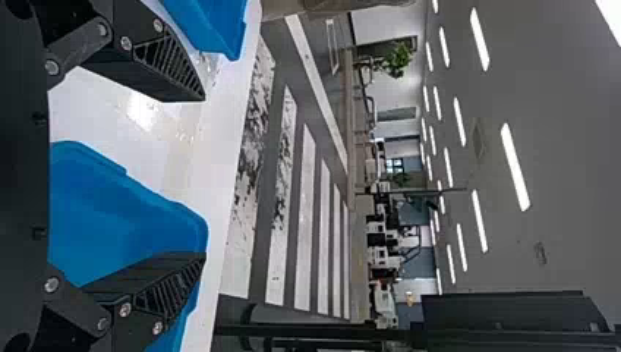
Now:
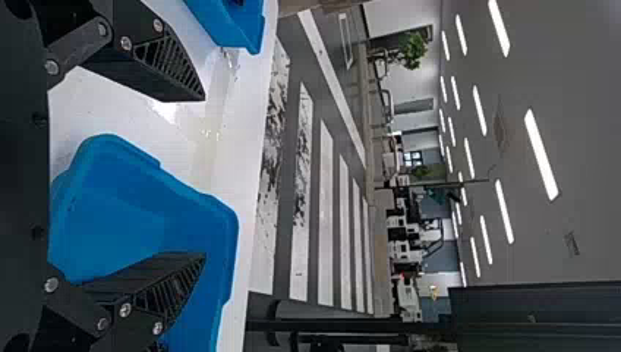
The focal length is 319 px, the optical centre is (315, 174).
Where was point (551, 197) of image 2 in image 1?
[523, 207]
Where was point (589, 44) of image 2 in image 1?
[561, 65]
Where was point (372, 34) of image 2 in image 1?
[359, 41]
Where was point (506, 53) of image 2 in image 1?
[485, 68]
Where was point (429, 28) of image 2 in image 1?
[414, 39]
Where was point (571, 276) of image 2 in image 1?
[539, 285]
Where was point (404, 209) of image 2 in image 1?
[384, 215]
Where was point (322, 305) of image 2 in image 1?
[299, 310]
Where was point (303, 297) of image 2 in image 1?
[280, 301]
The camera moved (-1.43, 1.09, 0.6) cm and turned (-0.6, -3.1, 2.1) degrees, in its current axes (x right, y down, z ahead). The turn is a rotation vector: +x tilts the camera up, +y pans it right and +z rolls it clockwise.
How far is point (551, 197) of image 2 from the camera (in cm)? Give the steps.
Match in image 1: (523, 207)
Lens distortion: small
Corrected for the turn = (523, 207) rotated by (0.6, 3.1, -2.1) degrees = (549, 197)
Disparity in x = 549 − 551 = -2 px, too small to triangulate
Estimated depth ≈ 395.6 cm
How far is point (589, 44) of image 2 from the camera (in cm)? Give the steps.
Match in image 1: (561, 65)
Lens distortion: small
Corrected for the turn = (561, 65) rotated by (0.6, 3.1, -2.1) degrees = (586, 47)
Disparity in x = 586 − 589 = -3 px, too small to triangulate
Estimated depth ≈ 293.0 cm
